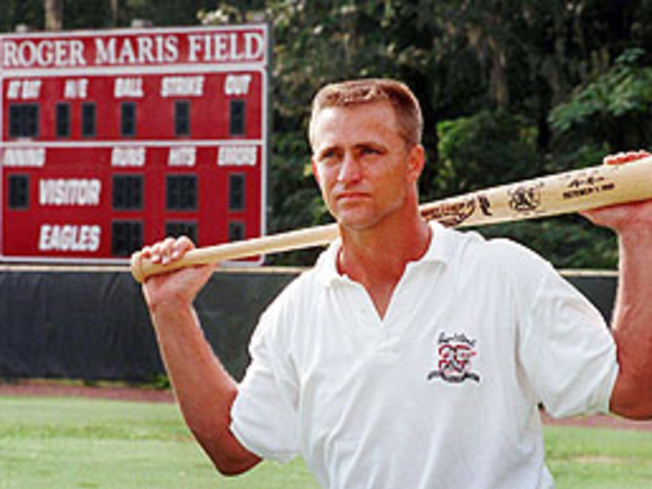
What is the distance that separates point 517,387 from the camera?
17.6 feet

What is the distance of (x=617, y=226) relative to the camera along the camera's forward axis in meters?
5.38

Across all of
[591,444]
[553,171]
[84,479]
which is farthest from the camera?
[553,171]

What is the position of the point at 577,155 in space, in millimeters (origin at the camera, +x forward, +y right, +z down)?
(40484, 3682, -1310)

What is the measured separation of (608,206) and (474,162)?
36.0 m

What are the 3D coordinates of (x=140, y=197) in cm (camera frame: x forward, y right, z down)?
(2960, -198, -50)

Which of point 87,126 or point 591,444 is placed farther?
point 87,126

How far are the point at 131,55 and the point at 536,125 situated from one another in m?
15.7

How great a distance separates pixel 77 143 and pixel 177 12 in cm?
2371

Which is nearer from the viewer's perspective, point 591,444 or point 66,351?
point 591,444

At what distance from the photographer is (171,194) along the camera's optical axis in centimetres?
2928

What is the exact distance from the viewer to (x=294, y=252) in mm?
41856

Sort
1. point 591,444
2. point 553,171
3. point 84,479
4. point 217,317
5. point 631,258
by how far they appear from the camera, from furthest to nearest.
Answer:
point 553,171 > point 217,317 > point 591,444 > point 84,479 > point 631,258

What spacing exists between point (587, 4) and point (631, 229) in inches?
1479

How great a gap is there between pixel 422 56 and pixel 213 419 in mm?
38427

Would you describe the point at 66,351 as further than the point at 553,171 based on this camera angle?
No

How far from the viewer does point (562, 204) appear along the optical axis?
5670 millimetres

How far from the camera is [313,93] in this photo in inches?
1735

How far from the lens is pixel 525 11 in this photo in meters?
42.2

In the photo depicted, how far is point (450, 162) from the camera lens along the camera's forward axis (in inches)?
1634

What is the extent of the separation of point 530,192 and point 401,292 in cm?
43

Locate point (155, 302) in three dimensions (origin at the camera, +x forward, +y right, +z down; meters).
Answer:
(6.41, -0.40, 0.13)

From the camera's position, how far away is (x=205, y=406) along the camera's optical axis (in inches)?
242
